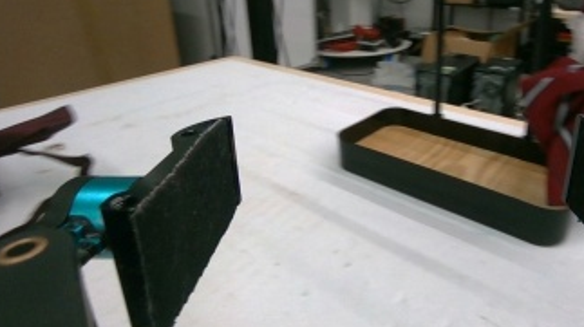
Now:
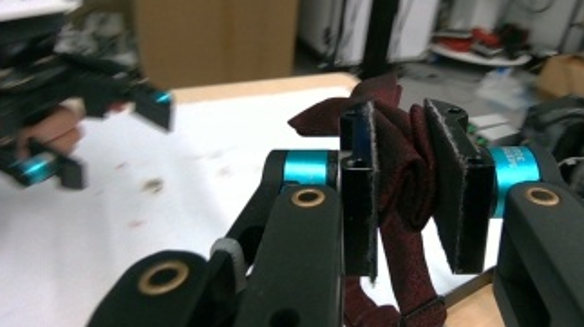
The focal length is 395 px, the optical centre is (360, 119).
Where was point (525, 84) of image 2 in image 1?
[413, 65]
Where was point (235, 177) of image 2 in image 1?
[142, 126]
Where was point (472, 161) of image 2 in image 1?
on the gripper
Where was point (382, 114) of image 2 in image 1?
moved
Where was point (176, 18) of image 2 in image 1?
[41, 76]
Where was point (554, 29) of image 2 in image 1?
[424, 14]
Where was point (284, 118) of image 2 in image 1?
[180, 86]
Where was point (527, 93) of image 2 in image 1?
[416, 71]
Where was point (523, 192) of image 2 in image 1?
on the gripper
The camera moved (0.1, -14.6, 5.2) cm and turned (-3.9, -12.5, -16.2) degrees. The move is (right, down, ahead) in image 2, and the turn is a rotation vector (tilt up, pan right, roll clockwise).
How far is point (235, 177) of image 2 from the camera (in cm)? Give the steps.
In image 1: (142, 126)
Lens distortion: small
Without the rotation = (142, 126) rotated by (3.9, 12.5, 16.2) degrees = (252, 55)
Parallax in y = 55 − 177 = -122 px
Pixels from centre = 55 − 119 = -64 px
Depth = (focal length × move down − pixels from centre × move ahead) / parallax = (395 × (-14.6) − (-64) × 5.2) / (-122) = (-5767 − (-332.8)) / (-122) = -5434.2 / (-122) = 44.5 cm
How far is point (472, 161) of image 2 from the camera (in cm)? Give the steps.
In image 1: it moves with the camera, so can't triangulate
Depth by eye ≈ 8.0 cm
